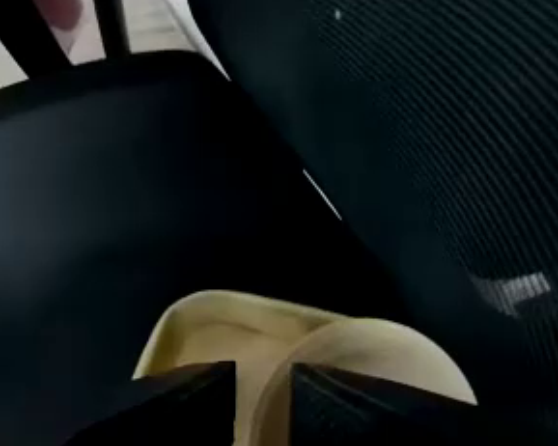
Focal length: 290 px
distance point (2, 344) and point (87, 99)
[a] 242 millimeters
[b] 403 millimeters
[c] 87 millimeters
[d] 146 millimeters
a
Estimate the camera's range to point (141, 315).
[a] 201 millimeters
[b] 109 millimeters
a
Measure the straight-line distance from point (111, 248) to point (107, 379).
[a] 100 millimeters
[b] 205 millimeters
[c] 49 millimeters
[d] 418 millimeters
a
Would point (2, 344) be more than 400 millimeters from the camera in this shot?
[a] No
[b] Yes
a
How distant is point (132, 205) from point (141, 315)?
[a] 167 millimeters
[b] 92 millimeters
b
